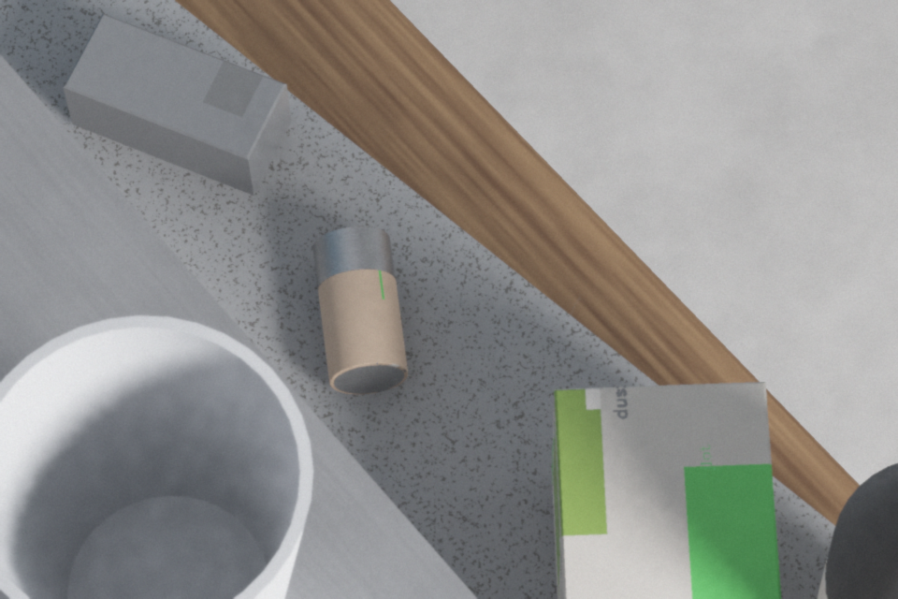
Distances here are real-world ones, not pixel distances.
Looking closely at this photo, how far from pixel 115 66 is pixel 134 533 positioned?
327 mm

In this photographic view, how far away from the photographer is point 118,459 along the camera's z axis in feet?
2.91

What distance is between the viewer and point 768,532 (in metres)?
1.08

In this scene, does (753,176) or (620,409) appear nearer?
(620,409)

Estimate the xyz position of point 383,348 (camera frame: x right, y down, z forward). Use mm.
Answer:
(-22, 16, 1160)

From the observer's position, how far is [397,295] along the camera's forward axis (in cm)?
117.7

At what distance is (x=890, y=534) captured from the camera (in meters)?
0.97

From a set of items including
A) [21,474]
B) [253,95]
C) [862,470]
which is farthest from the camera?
[862,470]

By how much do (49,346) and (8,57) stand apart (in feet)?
1.35

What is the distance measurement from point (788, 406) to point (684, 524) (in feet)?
2.64

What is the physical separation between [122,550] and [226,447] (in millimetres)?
46

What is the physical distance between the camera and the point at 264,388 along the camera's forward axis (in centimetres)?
83.5

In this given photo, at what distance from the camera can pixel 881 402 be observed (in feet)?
6.15

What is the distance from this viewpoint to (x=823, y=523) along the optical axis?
1159 mm

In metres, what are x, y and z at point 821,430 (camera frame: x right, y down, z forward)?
(0.196, 0.069, 1.868)

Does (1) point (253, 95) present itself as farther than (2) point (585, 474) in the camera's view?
Yes

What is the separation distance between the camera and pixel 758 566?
1072mm
